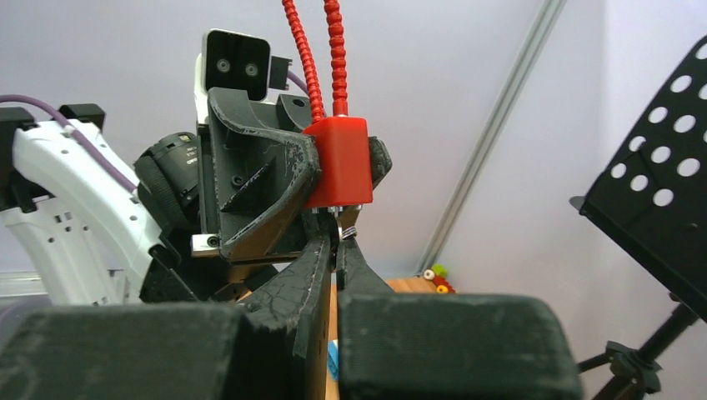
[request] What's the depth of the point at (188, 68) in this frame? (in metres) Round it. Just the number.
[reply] 0.58
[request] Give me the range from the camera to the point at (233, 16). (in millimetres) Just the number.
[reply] 565
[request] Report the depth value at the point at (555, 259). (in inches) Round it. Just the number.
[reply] 29
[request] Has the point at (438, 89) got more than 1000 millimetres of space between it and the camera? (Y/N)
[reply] N.
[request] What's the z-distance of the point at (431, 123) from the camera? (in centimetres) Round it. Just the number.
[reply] 83
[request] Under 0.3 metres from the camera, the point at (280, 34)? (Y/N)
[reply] N.
